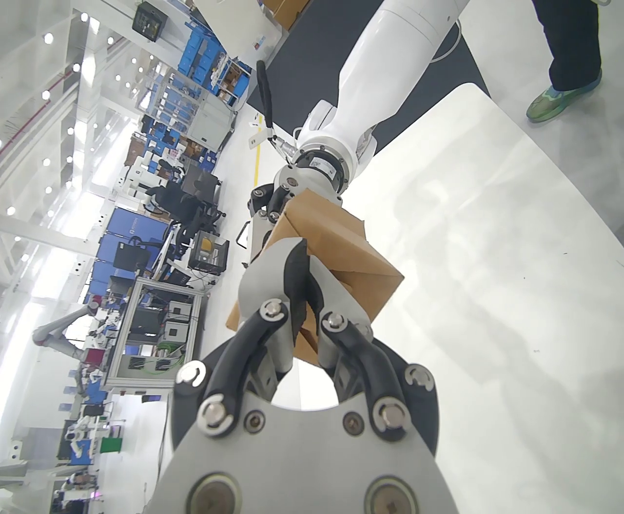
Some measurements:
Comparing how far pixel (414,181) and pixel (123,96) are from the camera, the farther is pixel (123,96).
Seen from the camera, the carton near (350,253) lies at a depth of 15 centimetres.
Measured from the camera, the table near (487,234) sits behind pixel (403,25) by 13 centimetres.
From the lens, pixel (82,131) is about 590 centimetres away.
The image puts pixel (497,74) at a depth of 106 centimetres.
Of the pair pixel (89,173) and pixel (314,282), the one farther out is pixel (89,173).
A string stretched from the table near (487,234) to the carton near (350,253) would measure 32 centimetres.
